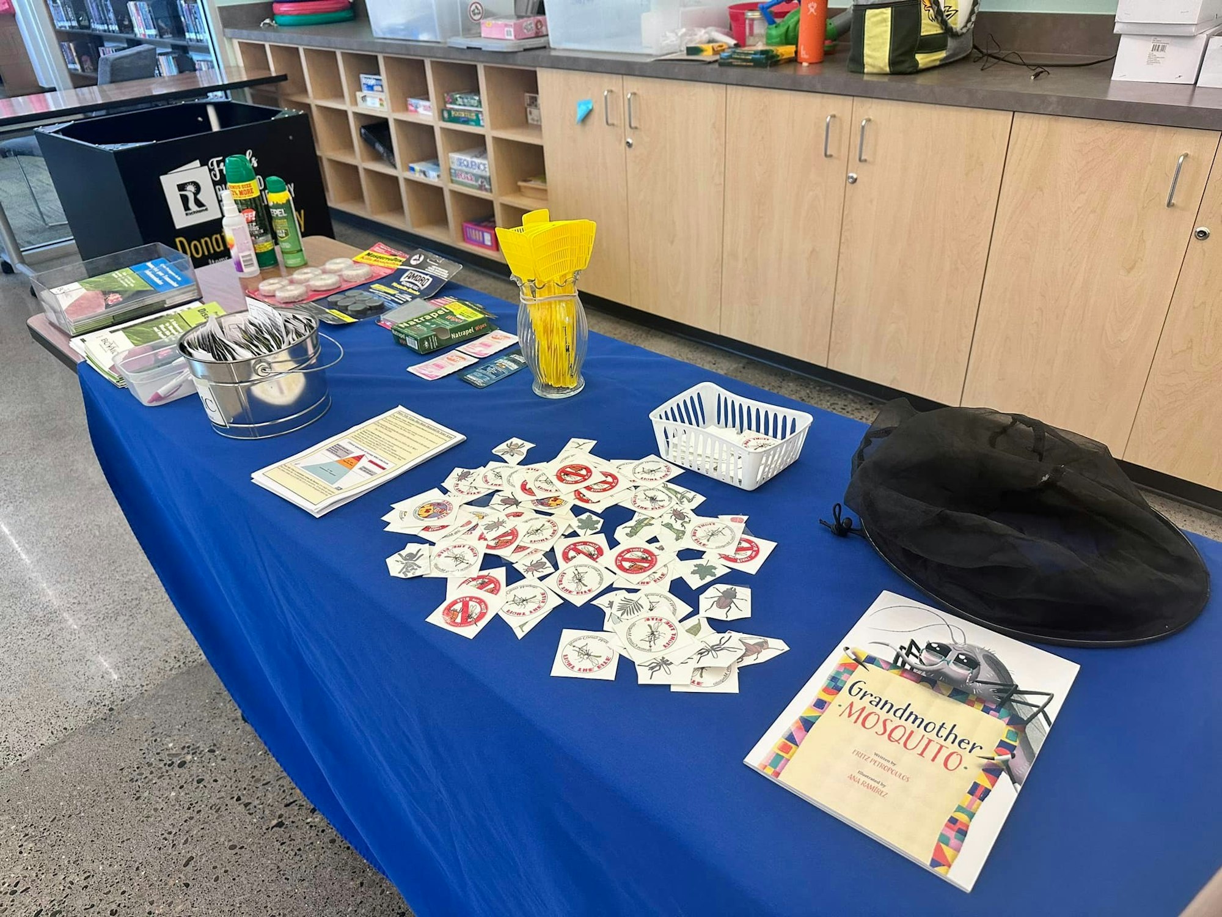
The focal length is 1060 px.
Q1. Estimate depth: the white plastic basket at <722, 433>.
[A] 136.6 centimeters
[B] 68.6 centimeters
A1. [A]

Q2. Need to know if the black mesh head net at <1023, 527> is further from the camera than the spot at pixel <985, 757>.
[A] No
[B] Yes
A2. [B]

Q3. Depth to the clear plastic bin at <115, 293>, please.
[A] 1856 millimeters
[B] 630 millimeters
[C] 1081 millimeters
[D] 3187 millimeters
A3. [A]

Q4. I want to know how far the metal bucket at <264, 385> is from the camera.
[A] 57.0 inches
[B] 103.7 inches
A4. [A]

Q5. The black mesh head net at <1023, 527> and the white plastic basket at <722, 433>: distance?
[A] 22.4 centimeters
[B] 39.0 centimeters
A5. [B]

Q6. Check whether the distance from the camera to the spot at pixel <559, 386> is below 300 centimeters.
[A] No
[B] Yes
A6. [B]

